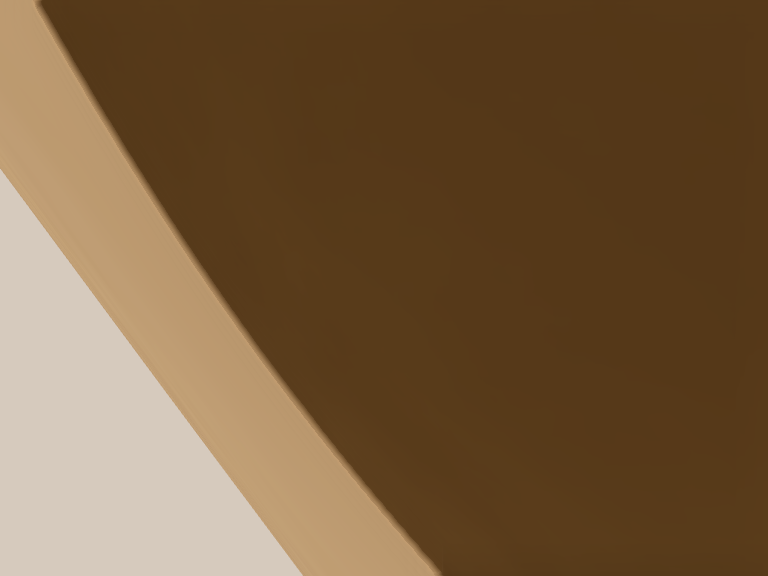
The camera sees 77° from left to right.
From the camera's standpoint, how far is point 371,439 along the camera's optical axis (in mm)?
404

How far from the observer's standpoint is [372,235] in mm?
213

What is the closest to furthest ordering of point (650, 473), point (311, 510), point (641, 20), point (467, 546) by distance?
point (311, 510)
point (641, 20)
point (650, 473)
point (467, 546)

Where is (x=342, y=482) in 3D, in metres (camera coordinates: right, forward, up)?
(-0.002, 0.021, -0.009)

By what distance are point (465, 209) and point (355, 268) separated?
3.82 inches

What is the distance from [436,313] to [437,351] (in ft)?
0.089

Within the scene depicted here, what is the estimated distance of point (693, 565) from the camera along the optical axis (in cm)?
17.3

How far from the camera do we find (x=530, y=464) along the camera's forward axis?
22.2 cm

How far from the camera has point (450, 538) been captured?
1.287 ft

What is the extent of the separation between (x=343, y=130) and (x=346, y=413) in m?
0.288

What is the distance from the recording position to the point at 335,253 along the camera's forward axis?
252 mm

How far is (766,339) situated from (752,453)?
4.0cm

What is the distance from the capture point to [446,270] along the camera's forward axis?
0.610 feet

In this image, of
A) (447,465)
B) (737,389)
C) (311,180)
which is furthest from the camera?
(447,465)

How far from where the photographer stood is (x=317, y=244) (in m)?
0.263

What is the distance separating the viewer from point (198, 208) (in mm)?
405

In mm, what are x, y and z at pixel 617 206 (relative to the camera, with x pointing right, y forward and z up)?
(57, 117, 20)

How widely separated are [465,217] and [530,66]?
0.056 metres

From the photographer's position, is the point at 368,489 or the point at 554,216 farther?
the point at 368,489

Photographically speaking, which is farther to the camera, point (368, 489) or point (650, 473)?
point (368, 489)

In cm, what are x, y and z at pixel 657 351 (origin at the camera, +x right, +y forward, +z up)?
(7.5, 13.2, -1.8)

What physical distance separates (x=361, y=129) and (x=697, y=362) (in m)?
0.129
